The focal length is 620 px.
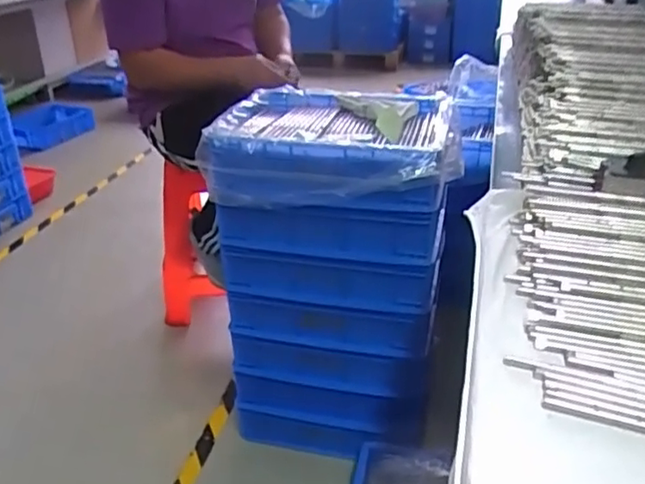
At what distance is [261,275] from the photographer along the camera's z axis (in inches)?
46.59

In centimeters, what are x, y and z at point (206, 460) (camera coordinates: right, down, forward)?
(-25.5, 47.8, 135.8)

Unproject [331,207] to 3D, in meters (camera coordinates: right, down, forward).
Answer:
(0.014, -0.059, 1.045)

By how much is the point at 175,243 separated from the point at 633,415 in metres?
1.513

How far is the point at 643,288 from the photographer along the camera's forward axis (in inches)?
21.82

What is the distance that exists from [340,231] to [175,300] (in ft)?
2.873

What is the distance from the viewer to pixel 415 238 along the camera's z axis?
1.051 m

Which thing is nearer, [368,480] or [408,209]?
[408,209]

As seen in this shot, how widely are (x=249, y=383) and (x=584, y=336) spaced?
0.913m

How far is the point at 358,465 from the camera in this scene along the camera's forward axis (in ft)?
4.047

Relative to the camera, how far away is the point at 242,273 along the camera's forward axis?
1.200 metres

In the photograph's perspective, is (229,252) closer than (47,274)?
Yes

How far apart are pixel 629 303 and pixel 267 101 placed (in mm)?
910

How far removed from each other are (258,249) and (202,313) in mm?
644

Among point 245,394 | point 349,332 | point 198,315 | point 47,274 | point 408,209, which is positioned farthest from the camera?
point 47,274

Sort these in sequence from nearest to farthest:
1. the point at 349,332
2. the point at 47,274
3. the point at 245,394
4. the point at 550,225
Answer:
the point at 550,225 → the point at 349,332 → the point at 245,394 → the point at 47,274

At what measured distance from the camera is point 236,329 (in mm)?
1255

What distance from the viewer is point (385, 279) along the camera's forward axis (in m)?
1.100

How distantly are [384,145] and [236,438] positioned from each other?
2.511 feet

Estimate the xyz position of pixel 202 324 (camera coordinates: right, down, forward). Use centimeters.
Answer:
(-33.6, 23.0, 173.9)

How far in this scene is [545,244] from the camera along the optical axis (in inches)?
24.60

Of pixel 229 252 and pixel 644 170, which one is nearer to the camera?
pixel 644 170

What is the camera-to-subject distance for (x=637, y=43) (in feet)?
2.967
